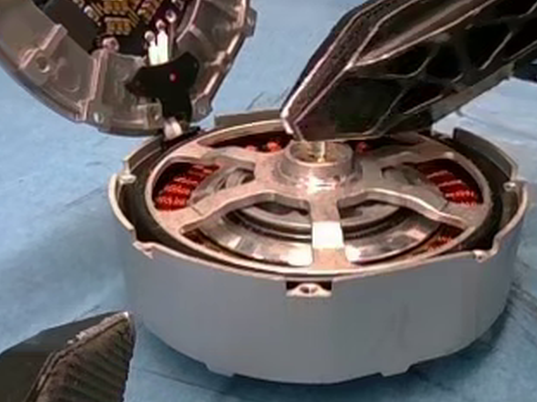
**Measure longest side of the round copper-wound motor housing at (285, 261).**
78 millimeters

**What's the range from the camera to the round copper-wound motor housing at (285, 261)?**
134 millimeters

